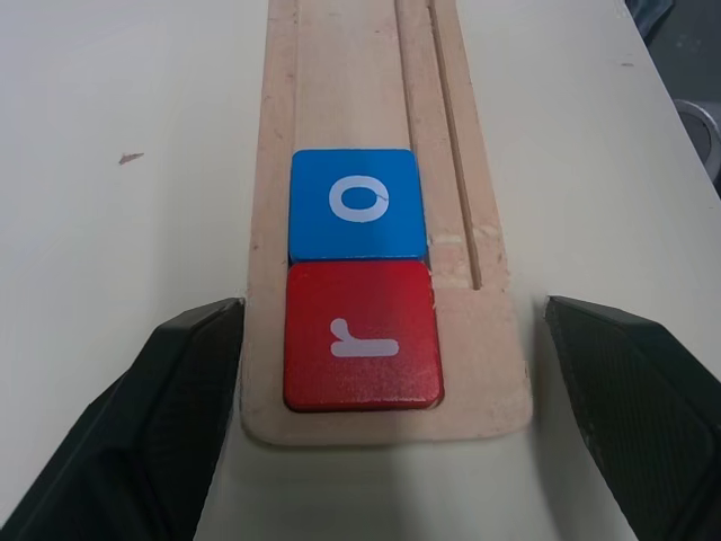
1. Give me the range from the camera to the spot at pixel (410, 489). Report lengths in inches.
Roughly 3.5 inches
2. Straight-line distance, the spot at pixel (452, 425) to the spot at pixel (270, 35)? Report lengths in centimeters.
Roughly 12.5 centimeters
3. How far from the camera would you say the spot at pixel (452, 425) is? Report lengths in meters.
Roughly 0.088 meters
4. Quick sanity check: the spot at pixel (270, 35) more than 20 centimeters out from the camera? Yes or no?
No
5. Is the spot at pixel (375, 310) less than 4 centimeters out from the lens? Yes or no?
No
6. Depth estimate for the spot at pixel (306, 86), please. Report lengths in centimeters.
Roughly 12.9 centimeters
